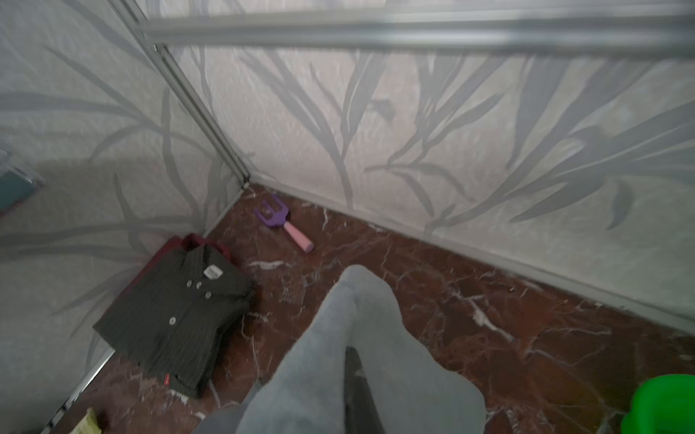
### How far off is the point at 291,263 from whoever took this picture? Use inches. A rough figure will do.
23

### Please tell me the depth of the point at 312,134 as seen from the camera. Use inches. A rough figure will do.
20

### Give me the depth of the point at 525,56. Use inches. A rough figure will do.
10

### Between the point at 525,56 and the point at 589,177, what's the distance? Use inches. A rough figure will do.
7

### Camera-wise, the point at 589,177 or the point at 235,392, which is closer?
point at 235,392

